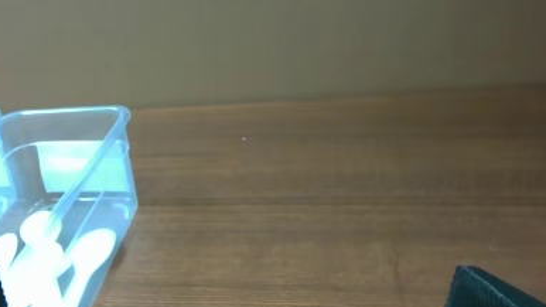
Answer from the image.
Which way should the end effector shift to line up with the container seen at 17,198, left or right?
left
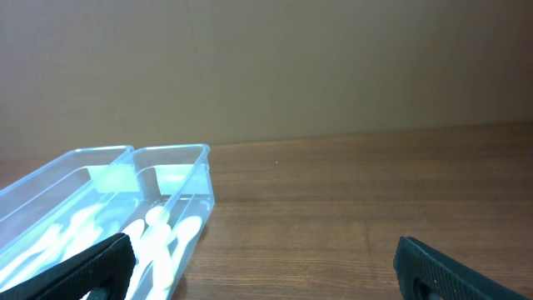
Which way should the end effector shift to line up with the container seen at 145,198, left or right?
left
